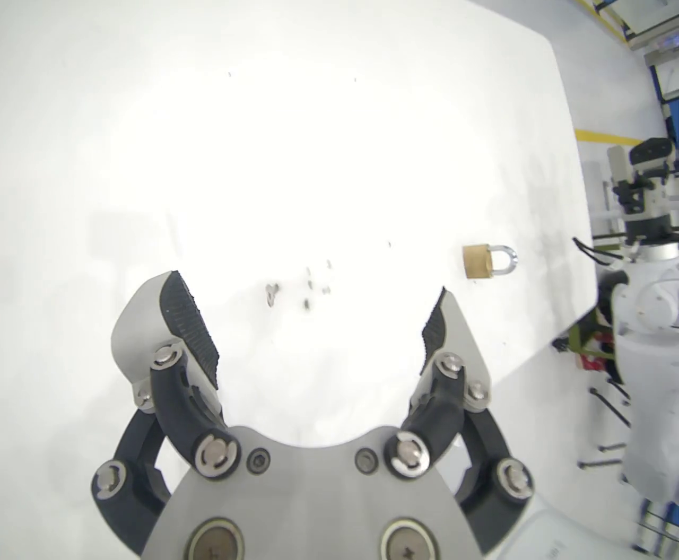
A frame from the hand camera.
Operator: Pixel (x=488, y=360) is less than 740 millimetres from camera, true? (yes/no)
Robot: yes
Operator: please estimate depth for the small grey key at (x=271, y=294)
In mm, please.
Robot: 230 millimetres
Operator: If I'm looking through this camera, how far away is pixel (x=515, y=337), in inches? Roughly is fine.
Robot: 16 inches
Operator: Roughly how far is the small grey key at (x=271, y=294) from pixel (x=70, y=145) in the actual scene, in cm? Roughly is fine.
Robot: 18 centimetres
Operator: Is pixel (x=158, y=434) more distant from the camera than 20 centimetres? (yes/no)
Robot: no
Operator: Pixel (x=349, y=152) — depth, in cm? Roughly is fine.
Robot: 27 centimetres
